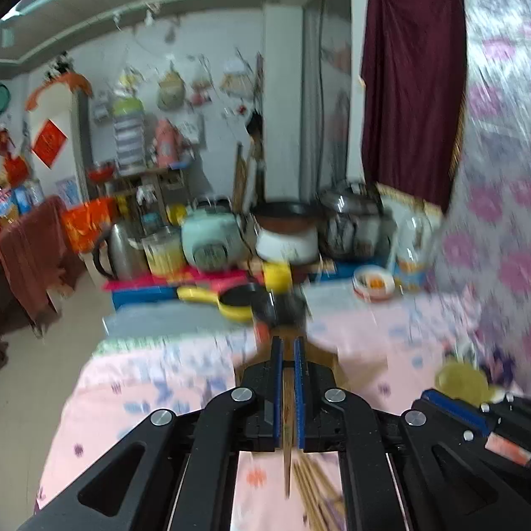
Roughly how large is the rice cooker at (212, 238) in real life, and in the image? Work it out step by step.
Physical size ≈ 20.3 cm
Endpoints: (209, 212), (216, 271)
Size in the image = √((216 − 209)² + (271 − 212)²) = 59 px
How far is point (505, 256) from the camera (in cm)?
46.5
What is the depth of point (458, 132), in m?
0.486
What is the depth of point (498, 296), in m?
0.503
